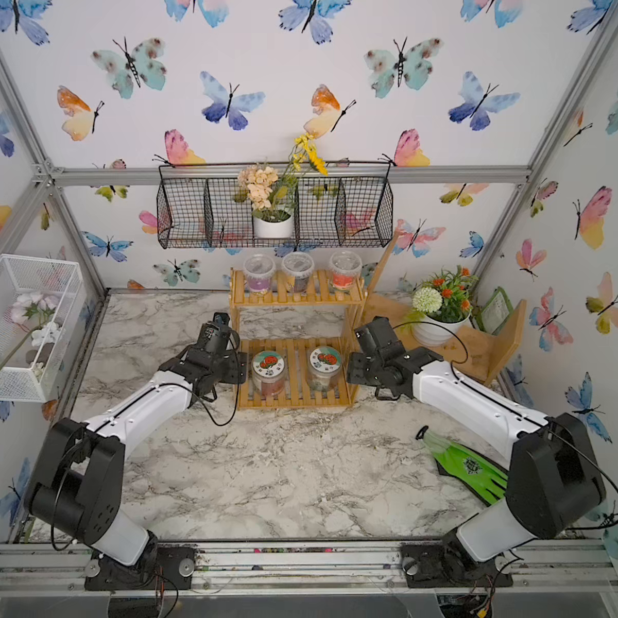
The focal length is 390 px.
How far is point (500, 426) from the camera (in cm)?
48.8
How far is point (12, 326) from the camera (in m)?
0.751
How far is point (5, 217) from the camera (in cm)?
83.5
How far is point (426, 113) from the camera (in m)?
0.875
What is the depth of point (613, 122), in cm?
75.0
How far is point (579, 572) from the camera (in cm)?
74.9
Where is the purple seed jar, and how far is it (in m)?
(258, 269), 0.805 m
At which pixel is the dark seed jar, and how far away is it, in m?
(299, 264), 0.816 m
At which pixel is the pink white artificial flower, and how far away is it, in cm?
(30, 310), 75.6 cm
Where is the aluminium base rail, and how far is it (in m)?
(580, 576), 0.747 m
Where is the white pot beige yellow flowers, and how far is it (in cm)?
(270, 190), 83.8 cm
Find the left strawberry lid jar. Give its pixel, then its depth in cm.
(267, 367), 92.5 cm
